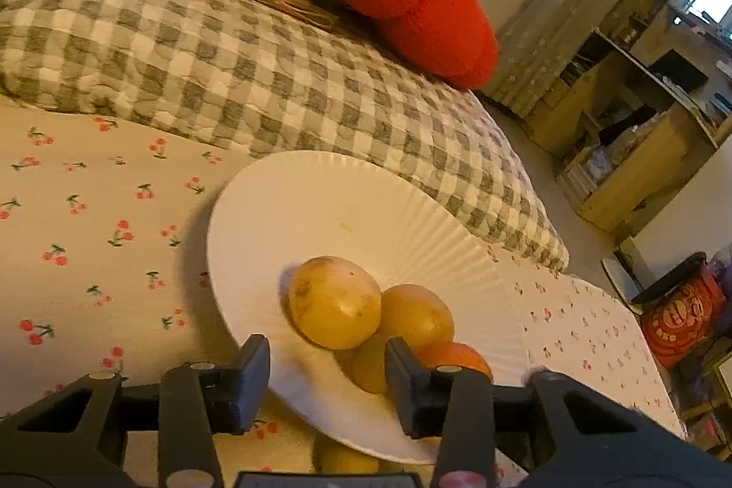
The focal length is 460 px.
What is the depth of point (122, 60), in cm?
27.0
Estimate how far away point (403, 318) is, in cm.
23.6
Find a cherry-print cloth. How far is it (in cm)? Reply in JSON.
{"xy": [32, 249], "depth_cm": 20.5}
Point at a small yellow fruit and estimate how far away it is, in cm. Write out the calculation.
Position in the image: (333, 297)
Opposite edges: (288, 303), (380, 303)
Size in pixels = 380 - 288 = 92 px
Actual size ≈ 4.6 cm
Distance = focal length * actual size / size in pixels = 460 * 4.6 / 92 = 23.0 cm
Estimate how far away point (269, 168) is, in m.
0.275
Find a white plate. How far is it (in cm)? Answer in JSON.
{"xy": [287, 210], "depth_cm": 27.8}
